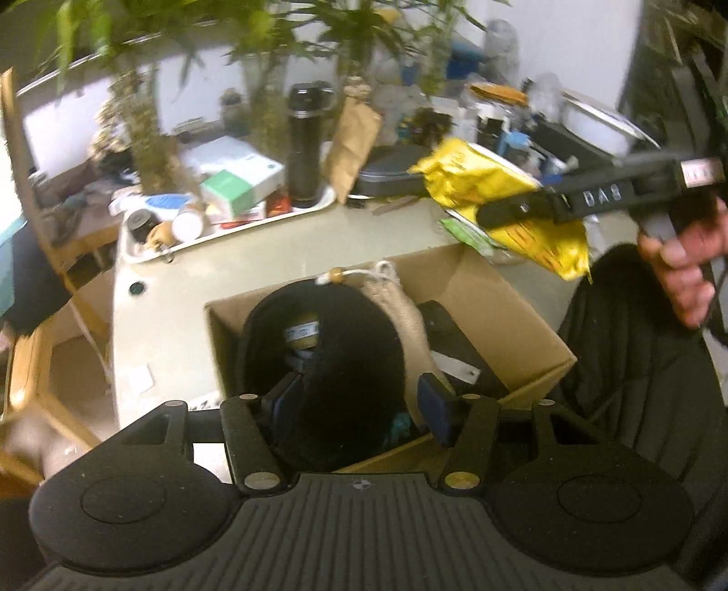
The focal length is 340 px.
### The cardboard box seen at <496, 291> to the surface at <376, 423>, how far? A rough figure will do.
About 0.18 meters apart.

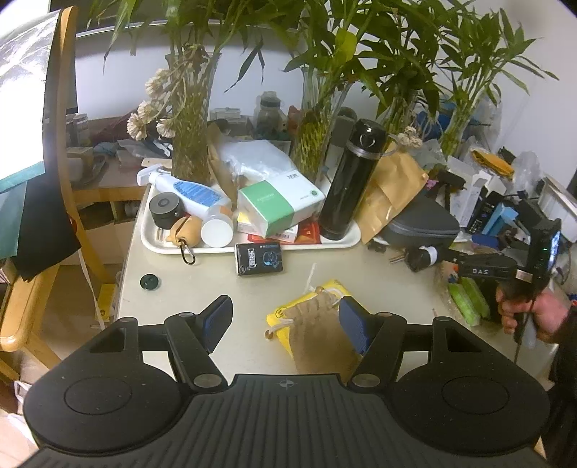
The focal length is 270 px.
### The tall black flask seen at <348, 180> to the surface at <331, 348>, how far? A rough figure will do.
About 0.28 meters apart.

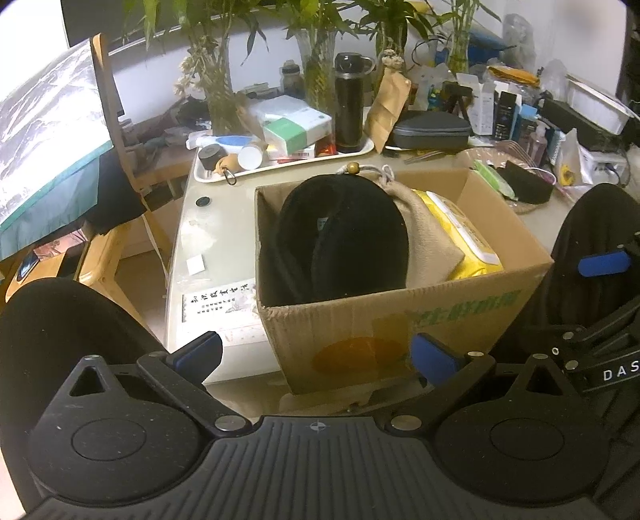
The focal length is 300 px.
### The brown cardboard box seen at <400, 324> to the black padded cushion seen at <344, 236>, how far? A rough figure will do.
About 0.08 meters apart.

